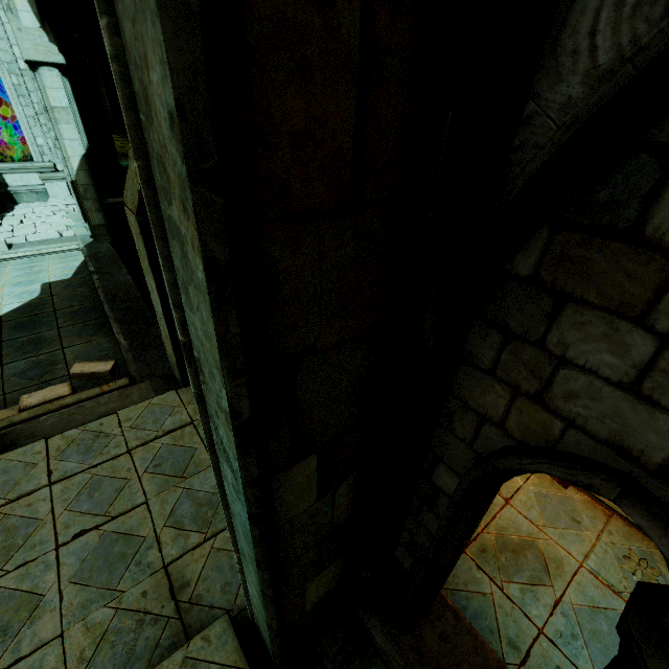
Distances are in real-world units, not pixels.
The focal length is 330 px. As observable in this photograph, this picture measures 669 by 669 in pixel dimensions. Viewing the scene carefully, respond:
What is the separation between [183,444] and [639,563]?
19.4 feet

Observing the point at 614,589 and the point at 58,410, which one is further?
the point at 58,410

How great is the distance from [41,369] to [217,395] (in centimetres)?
700

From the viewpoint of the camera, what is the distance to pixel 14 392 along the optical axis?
5.76m

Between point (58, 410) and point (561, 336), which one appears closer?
point (561, 336)

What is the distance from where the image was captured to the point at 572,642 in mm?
3293

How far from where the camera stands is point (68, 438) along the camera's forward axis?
191 inches

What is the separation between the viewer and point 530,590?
3641 millimetres

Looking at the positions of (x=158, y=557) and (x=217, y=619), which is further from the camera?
(x=158, y=557)

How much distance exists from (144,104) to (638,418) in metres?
1.75

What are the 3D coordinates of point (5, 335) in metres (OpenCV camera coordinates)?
(-6.65, 0.01, 6.77)

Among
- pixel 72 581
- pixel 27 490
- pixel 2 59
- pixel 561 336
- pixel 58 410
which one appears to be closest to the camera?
pixel 561 336

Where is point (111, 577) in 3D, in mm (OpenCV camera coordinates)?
(-2329, 2536, 3490)

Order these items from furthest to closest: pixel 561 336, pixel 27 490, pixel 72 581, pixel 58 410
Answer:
pixel 58 410, pixel 27 490, pixel 72 581, pixel 561 336

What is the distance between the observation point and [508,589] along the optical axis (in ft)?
11.9

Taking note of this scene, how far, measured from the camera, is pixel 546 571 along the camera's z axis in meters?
3.80

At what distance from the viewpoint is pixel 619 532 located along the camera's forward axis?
4.16 metres

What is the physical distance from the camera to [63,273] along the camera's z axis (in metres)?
9.13

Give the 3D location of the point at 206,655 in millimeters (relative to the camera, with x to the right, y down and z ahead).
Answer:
(-1119, 2810, 2924)

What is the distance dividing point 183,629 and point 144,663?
34 centimetres

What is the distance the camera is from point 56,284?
8500 millimetres

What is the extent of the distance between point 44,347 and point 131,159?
15.0 feet

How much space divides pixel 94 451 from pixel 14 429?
152 cm
